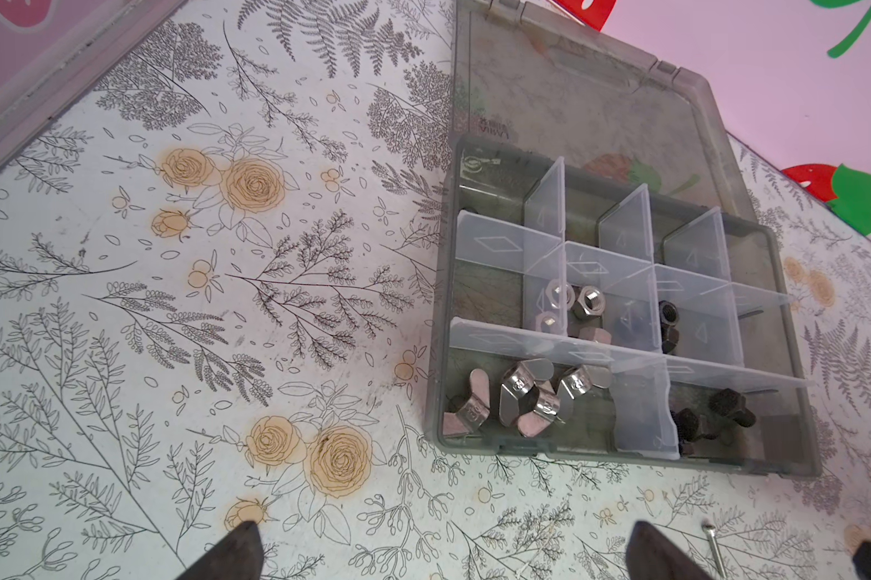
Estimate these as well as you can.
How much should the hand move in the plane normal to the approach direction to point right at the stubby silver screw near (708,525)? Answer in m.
Aligning the claw with the stubby silver screw near (708,525) in gripper coordinates takes 0.199 m to the right and 0.171 m down.

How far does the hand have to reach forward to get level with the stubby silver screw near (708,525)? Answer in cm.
12.8 cm or so.

